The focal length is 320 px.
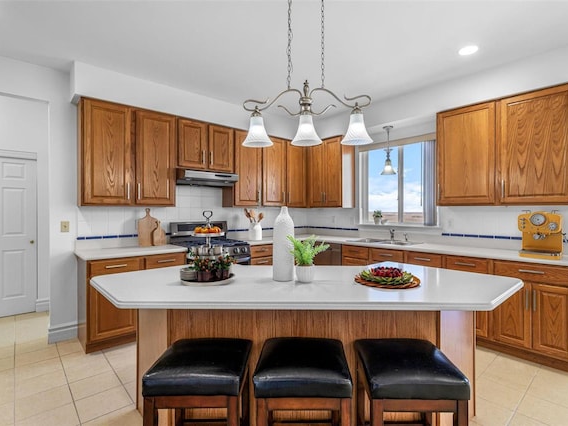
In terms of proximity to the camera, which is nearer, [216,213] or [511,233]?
[511,233]

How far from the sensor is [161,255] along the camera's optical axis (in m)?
3.41

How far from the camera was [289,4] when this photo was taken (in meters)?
2.26

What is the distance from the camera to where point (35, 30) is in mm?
2662

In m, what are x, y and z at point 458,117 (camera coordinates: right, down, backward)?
(1.88, -1.03, -3.43)

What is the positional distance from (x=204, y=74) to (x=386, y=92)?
213cm

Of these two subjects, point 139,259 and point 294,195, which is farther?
point 294,195

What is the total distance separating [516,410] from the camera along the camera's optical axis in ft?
6.87

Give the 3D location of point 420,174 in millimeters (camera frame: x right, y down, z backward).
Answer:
(1813, -511, -4241)

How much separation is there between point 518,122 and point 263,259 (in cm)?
312

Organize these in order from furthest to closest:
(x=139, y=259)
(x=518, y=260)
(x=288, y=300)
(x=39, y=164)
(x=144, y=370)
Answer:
1. (x=39, y=164)
2. (x=139, y=259)
3. (x=518, y=260)
4. (x=144, y=370)
5. (x=288, y=300)

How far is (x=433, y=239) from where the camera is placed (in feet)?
13.1

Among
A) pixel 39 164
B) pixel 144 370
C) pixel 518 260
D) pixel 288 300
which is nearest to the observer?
pixel 288 300

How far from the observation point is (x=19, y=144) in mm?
4170

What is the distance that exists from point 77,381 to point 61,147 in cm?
224

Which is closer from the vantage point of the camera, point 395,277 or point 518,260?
point 395,277

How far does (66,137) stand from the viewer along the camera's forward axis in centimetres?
342

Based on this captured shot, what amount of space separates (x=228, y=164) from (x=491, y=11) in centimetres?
307

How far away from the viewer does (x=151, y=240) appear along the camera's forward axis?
12.5 feet

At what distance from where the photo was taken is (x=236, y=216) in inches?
185

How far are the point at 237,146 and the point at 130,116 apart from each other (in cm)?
133

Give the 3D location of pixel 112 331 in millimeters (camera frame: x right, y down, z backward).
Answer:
(-1639, 1134, -3157)

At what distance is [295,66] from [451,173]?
2024mm
